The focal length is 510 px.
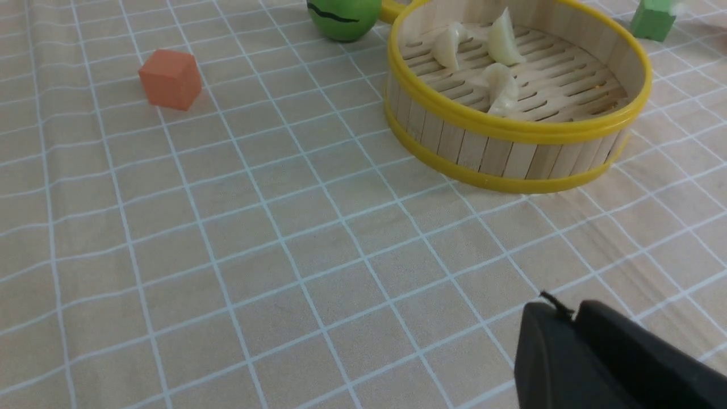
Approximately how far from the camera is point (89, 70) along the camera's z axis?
48.7 centimetres

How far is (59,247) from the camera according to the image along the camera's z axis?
13.92 inches

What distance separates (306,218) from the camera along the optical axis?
381 mm

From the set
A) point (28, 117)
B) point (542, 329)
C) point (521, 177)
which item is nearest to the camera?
point (542, 329)

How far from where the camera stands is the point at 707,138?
46.9cm

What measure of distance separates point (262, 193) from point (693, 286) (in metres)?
0.316

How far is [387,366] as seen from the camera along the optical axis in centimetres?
30.9

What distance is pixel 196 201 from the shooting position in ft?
1.268

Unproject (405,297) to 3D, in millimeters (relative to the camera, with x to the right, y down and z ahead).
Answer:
(26, 58, 341)

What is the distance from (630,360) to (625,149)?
0.410m

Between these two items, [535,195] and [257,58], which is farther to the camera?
[257,58]

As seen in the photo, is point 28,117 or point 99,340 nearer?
point 99,340

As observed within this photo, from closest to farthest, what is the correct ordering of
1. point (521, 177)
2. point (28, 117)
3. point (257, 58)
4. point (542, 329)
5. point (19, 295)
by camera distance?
point (542, 329) → point (19, 295) → point (521, 177) → point (28, 117) → point (257, 58)

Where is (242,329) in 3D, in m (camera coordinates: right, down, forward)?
(-0.077, 0.074, 0.320)

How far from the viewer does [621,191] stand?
0.418 meters

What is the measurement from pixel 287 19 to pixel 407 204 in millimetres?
291

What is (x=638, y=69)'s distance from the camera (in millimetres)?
435

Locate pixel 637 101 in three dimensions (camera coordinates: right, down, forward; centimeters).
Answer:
(20.6, -8.3, 39.2)

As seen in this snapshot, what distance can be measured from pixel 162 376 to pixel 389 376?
0.132 m

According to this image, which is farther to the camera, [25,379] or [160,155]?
[160,155]

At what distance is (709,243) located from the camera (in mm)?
386

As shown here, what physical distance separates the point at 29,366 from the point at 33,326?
0.087ft

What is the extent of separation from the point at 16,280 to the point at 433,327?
10.71 inches
